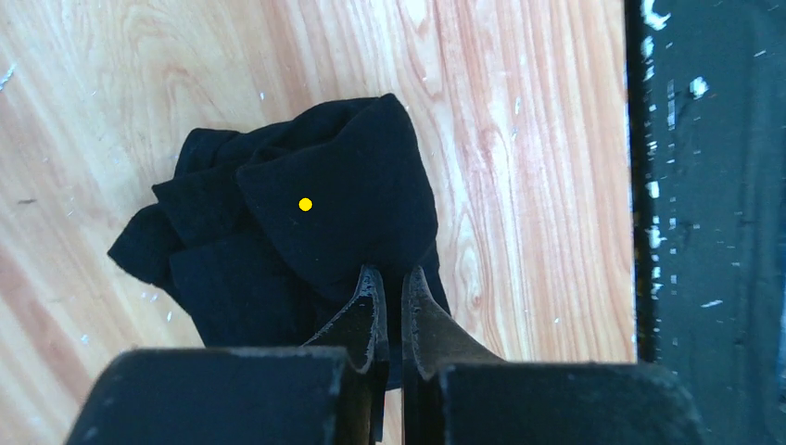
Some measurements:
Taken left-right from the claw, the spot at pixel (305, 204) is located 2.9 cm to the left.
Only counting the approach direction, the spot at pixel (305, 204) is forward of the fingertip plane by 0.8 cm.
